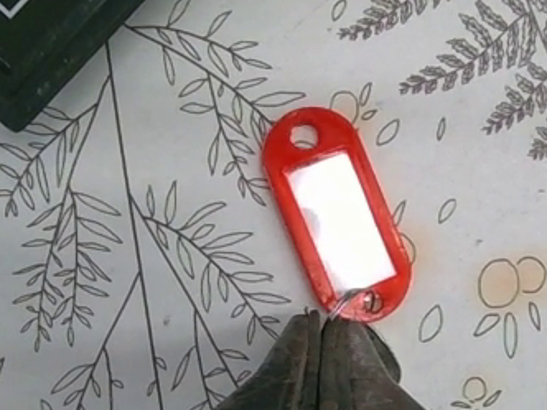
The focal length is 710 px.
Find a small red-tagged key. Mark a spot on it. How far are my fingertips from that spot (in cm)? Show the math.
Where the fingertips would meet: pixel (330, 337), depth ≈ 14.9 cm
Small red-tagged key: pixel (325, 186), depth ≈ 15.6 cm
Ahead = object depth - fingertip depth = 15.6 - 14.9 = 0.7 cm
Right of the fingertips ≈ -0.1 cm
Down from the fingertips ≈ -3.2 cm
Total distance = sqrt(ahead^2 + right^2 + down^2) = sqrt(0.7^2 + (-0.1)^2 + (-3.2)^2) = 3.3 cm
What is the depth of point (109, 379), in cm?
15.4
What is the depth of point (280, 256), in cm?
15.7
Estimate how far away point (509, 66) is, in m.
0.160
